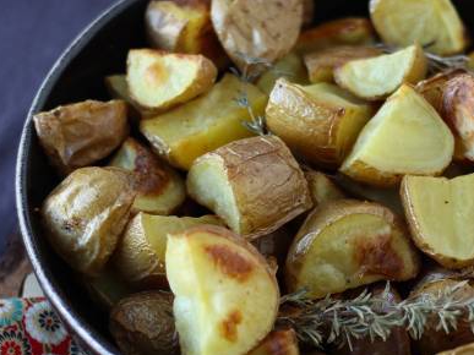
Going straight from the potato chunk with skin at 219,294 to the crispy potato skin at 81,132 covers 0.121 metres.
